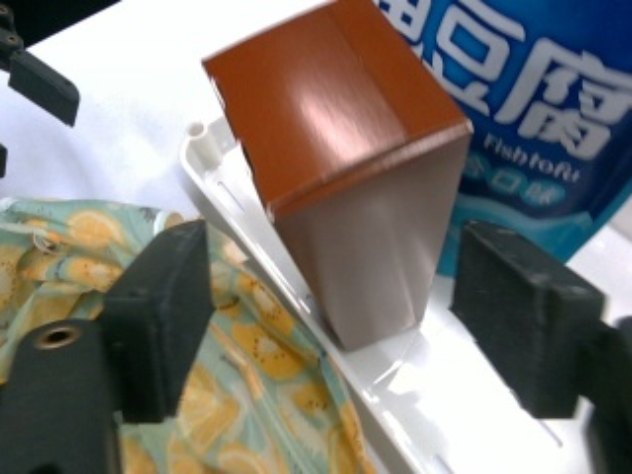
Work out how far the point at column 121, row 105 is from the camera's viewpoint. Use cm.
It's about 38.3 centimetres away.
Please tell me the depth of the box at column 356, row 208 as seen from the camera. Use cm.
Maybe 11.0 centimetres.
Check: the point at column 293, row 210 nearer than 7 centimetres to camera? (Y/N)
N
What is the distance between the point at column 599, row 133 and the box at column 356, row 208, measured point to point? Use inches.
Just about 3.8 inches.
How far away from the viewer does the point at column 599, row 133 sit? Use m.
0.146 metres or so.
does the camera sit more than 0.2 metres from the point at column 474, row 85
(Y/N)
N
